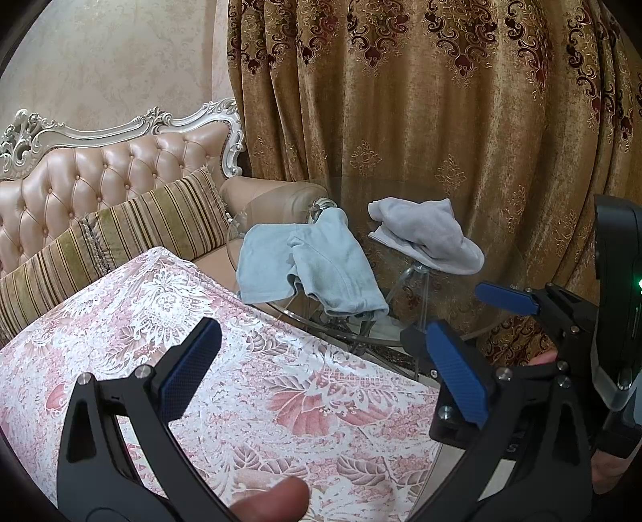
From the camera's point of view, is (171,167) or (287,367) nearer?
(287,367)

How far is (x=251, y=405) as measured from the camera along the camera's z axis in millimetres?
247

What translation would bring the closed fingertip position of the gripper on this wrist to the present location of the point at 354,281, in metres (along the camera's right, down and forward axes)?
(0.042, 0.006, 0.203)

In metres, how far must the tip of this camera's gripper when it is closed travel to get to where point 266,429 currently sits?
0.202

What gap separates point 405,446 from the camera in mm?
206

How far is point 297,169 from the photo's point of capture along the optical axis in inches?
40.83

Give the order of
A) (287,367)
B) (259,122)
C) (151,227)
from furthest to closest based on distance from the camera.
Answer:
(259,122) > (151,227) > (287,367)

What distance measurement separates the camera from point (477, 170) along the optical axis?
0.718m

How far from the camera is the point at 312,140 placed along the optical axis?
3.003 ft

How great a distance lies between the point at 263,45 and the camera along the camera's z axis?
0.755 metres

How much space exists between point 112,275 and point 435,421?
0.655 meters

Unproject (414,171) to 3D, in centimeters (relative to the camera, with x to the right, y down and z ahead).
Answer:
(34.1, -30.2, 86.0)

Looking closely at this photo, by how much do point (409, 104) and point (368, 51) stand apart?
24.5 cm

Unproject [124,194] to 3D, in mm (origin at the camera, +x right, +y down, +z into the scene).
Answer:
(-776, -221, 709)

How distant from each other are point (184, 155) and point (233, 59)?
504 mm

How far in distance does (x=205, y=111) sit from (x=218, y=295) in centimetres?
110.7

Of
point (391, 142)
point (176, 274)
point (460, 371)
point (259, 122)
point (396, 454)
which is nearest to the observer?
point (460, 371)

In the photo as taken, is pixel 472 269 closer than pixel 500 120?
Yes

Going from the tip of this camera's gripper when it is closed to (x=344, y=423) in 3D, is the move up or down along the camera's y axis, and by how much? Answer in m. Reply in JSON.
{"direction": "down", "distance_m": 0.163}

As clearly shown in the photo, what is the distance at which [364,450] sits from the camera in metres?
0.206

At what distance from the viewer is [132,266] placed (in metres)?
0.464

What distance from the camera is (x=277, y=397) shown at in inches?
10.25

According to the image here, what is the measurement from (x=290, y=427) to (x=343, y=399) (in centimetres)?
7.4

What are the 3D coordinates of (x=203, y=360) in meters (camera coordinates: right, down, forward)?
(-0.051, 0.046, 0.088)

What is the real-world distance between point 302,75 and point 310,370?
3.128ft

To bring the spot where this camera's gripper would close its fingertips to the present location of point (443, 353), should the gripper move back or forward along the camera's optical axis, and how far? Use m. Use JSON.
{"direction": "back", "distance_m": 0.040}

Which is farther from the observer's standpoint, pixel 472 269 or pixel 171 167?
pixel 171 167
